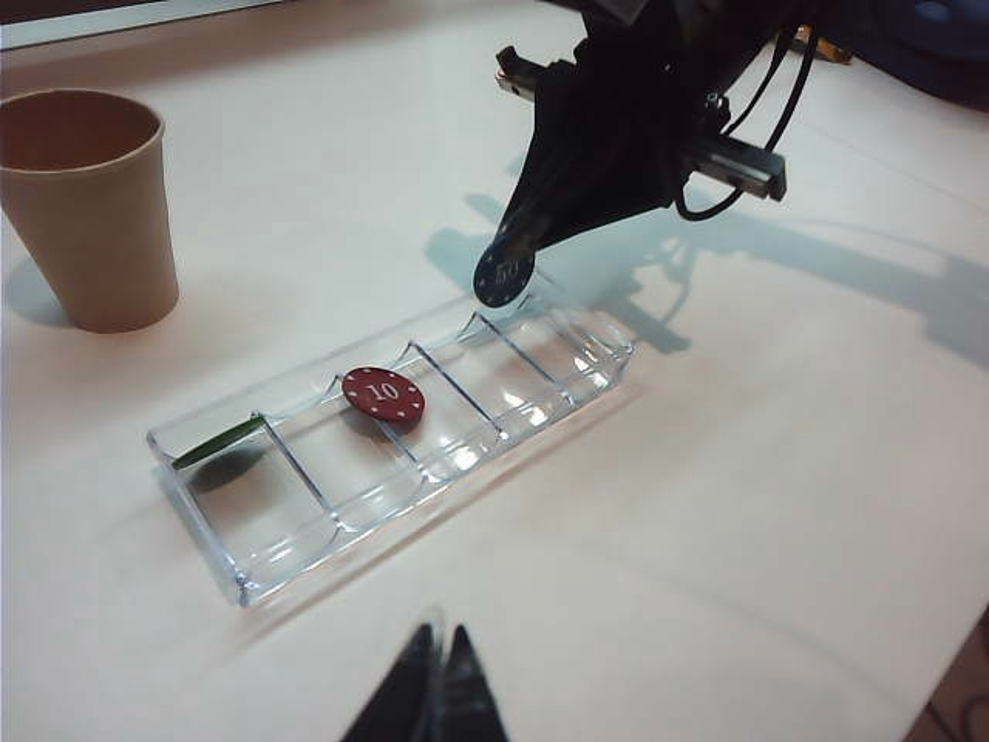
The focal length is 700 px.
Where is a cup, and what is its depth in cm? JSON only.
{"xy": [84, 201], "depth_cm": 28.5}
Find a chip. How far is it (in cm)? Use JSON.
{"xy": [504, 275], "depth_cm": 34.9}
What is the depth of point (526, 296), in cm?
39.7
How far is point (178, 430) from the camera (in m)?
0.307
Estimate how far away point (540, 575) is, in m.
0.276
